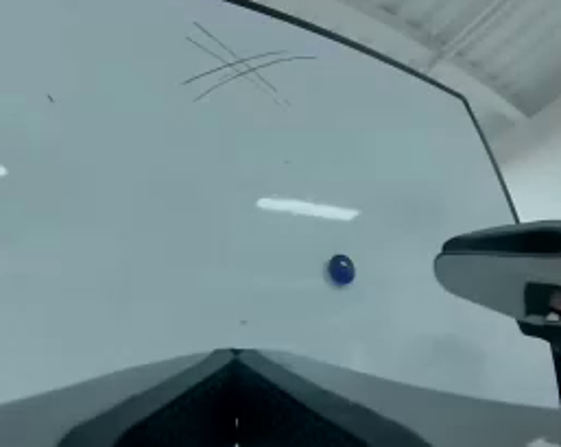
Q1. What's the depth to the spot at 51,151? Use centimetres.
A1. 22

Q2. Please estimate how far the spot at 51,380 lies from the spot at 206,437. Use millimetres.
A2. 148

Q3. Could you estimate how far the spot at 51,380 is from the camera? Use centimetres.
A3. 17

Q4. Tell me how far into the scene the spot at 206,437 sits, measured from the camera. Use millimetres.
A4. 90

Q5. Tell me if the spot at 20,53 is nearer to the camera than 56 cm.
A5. yes

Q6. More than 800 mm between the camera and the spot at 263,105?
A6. no

